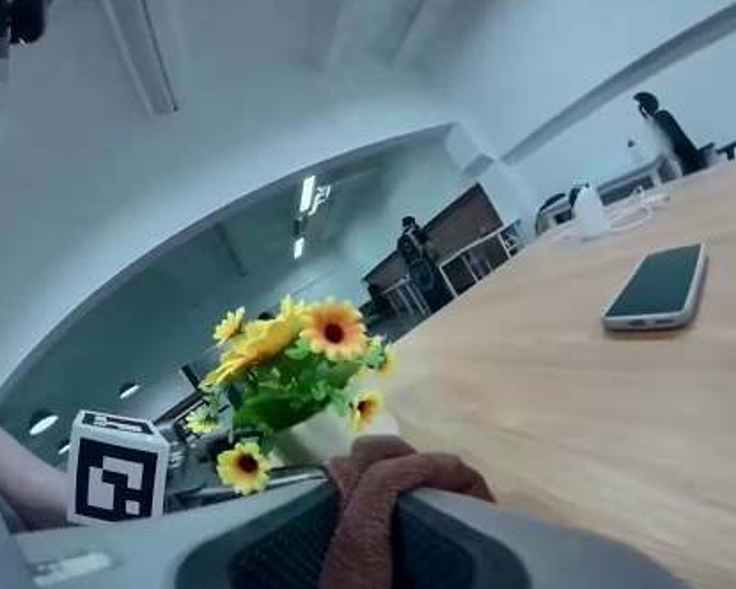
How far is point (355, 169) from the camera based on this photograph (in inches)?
181.48

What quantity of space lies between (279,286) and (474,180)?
3.920 meters

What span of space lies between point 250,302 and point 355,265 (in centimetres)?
227.2

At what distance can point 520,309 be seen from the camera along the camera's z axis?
1.281ft

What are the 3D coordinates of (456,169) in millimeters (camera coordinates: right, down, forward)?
(1227, -1780, 3632)

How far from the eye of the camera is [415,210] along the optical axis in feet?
15.548

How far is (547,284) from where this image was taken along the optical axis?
42.1 centimetres

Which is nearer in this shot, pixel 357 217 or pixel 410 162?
pixel 410 162

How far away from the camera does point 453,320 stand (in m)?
0.555

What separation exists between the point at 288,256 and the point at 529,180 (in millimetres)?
4378

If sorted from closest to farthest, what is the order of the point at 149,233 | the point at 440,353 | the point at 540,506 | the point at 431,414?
the point at 540,506 → the point at 431,414 → the point at 440,353 → the point at 149,233

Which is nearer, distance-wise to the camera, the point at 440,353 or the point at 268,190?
the point at 440,353

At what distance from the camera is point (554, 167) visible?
2.569 meters

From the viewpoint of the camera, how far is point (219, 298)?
4.951m

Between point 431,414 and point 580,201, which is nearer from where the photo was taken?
point 431,414

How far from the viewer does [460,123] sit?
9.789 feet

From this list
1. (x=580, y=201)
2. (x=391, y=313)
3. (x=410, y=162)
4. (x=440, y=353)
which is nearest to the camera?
(x=440, y=353)

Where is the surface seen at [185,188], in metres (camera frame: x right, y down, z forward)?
(-1.486, -0.930, 1.958)

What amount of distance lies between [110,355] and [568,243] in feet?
22.586

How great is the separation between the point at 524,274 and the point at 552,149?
9.641 feet

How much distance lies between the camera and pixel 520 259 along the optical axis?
741 millimetres

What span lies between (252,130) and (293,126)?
0.373 meters

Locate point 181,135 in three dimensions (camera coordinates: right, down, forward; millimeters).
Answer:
(-1633, -1502, 2028)
